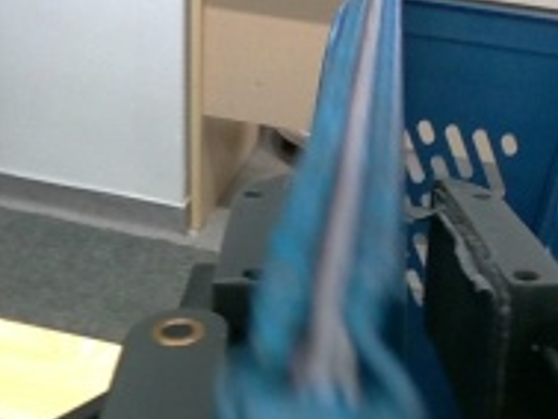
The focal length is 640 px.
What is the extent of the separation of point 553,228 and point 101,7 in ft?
4.42

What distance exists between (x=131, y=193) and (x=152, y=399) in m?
1.61

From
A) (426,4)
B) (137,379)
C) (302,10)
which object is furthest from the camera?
(302,10)

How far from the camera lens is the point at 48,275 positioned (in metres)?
1.44

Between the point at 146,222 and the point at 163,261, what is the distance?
0.17 meters

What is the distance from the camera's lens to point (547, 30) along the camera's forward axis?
221 millimetres

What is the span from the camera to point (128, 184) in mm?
1621

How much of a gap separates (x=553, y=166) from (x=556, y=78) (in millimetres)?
34

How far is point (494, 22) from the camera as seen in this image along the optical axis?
22.3 cm

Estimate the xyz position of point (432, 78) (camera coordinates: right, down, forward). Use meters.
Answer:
(0.058, -0.049, 0.237)

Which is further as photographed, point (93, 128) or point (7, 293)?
point (93, 128)

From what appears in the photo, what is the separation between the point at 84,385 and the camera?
0.41 m

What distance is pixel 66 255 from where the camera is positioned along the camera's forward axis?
151.5 centimetres

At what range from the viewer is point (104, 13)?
140.8cm

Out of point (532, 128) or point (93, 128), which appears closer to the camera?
point (532, 128)

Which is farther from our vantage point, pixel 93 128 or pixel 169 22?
pixel 93 128

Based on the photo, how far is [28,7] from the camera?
1.44 m

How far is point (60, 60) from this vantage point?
1.49 meters

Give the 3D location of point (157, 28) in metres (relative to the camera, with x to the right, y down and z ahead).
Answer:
(-0.263, -0.398, 1.402)

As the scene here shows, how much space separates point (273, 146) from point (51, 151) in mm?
688

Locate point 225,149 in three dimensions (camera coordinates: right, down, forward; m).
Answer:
(-0.140, -0.163, 1.721)

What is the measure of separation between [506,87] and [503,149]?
0.03m

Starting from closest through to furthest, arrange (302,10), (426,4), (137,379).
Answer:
(137,379), (426,4), (302,10)
